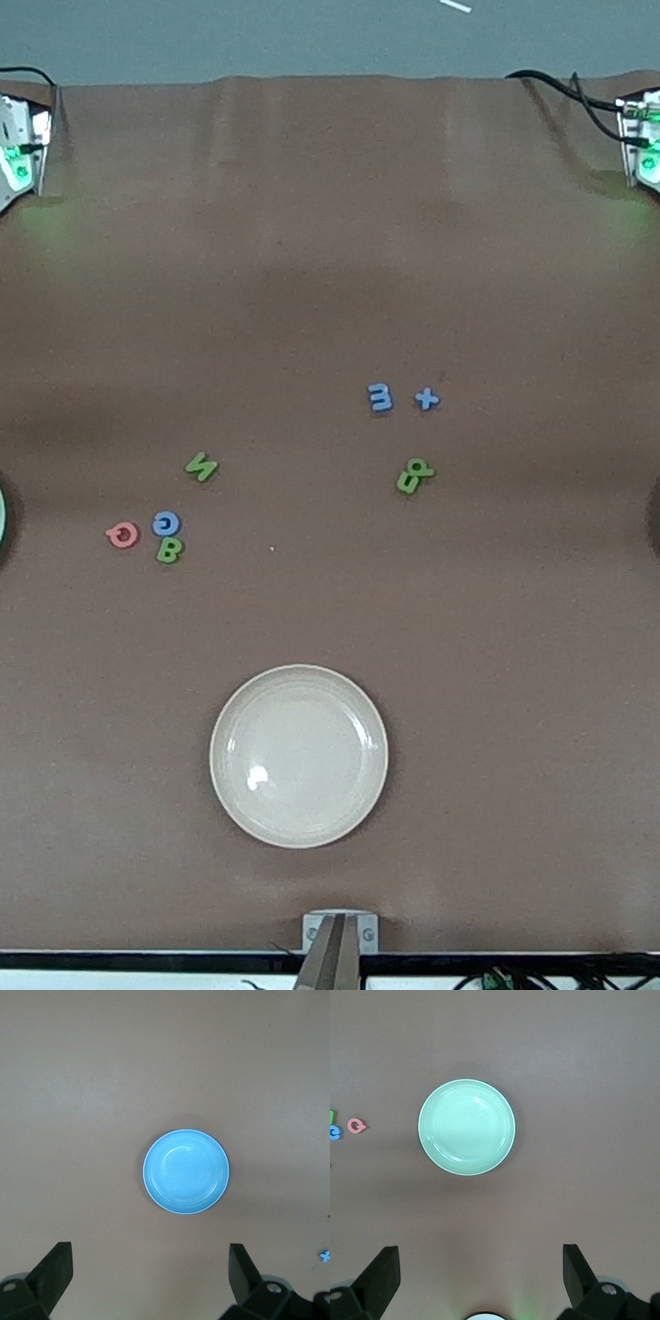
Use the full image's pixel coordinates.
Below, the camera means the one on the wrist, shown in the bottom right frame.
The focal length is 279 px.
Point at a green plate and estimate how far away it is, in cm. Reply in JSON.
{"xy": [467, 1127], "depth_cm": 59.0}
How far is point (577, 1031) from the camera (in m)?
0.553
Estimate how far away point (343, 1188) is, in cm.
62.5
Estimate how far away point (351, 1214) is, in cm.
63.7
